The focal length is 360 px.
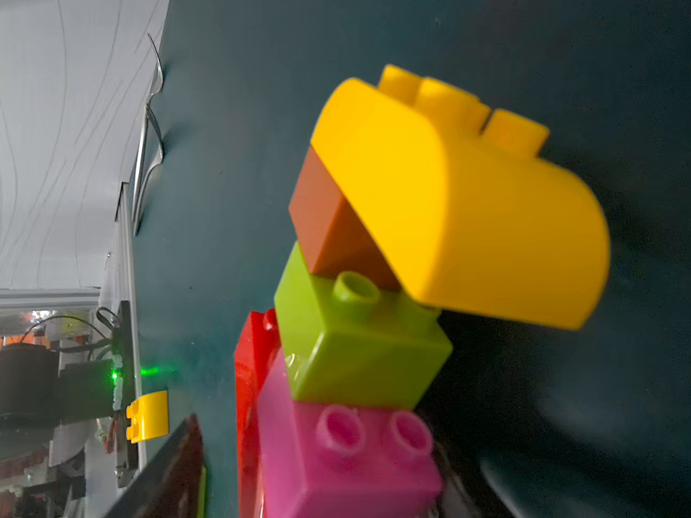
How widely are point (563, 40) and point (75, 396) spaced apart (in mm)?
475

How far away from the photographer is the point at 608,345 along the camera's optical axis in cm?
7.7

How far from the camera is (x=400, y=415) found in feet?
0.27

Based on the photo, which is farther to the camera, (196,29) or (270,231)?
(196,29)

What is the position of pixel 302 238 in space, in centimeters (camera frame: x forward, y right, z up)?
(8.4, -1.0, 0.5)

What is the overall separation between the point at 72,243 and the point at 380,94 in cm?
74.3

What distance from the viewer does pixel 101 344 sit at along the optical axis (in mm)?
423

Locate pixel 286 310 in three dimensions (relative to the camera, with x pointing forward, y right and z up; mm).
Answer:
(86, -15, -11)

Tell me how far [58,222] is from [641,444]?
2.426 feet

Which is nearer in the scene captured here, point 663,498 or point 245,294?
point 663,498

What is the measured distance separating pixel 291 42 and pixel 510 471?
17.1 centimetres

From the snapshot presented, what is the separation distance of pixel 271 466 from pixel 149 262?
33.7 centimetres

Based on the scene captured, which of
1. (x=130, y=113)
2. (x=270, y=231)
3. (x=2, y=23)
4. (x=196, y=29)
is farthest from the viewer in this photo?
(x=130, y=113)

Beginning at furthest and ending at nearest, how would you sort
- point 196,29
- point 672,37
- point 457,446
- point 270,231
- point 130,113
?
point 130,113, point 196,29, point 270,231, point 457,446, point 672,37

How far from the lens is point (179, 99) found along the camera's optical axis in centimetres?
30.3

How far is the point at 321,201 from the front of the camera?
0.08 m

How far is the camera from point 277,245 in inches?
6.48

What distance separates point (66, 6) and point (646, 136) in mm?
526

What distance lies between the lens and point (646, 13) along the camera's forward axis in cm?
7.3

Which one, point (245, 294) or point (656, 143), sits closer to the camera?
point (656, 143)

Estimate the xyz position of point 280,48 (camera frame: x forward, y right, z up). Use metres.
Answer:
(0.170, -0.033, 0.099)

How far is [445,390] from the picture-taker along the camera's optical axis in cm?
10.1

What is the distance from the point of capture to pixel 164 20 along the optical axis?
396 mm
